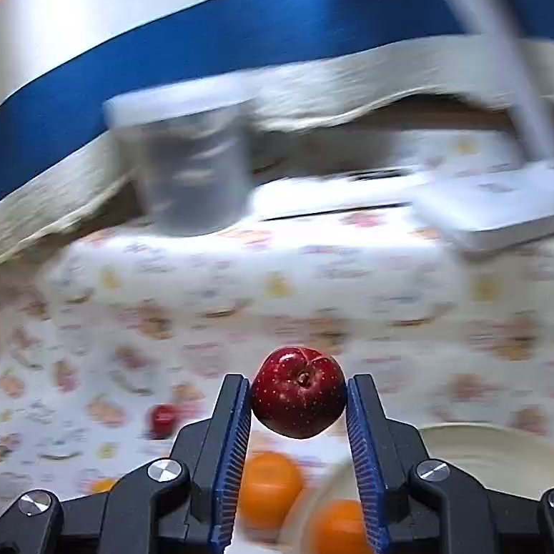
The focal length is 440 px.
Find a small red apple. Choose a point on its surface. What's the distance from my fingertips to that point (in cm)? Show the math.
Where the fingertips would meet: at (301, 395), depth: about 12.9 cm
Small red apple: at (299, 386), depth: about 11.4 cm
Forward = object depth - fingertip depth = 11.4 - 12.9 = -1.5 cm
Right of the fingertips: about -0.1 cm
Down from the fingertips: about -0.7 cm
Straight-line distance = sqrt(forward^2 + right^2 + down^2) = sqrt((-1.5)^2 + (-0.1)^2 + (-0.7)^2) = 1.7 cm
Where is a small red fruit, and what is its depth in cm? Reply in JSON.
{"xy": [164, 415], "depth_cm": 31.8}
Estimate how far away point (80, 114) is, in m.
0.277
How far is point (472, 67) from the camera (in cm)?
28.9
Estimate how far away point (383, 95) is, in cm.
30.1
